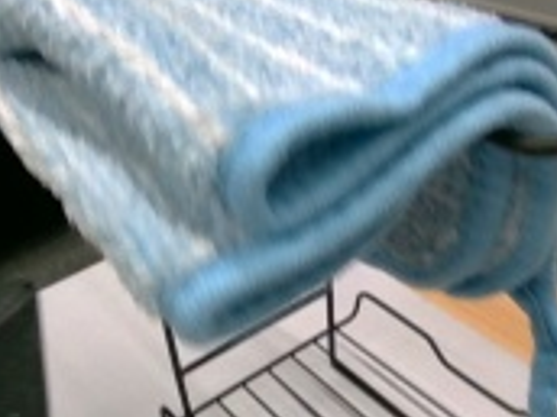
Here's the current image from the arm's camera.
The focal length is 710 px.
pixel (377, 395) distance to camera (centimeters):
42.2
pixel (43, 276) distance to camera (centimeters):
161.3
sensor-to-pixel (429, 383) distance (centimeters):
42.9
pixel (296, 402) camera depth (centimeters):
42.4
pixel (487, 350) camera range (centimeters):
44.9
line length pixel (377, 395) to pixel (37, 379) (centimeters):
35.5
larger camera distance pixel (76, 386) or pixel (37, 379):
pixel (76, 386)
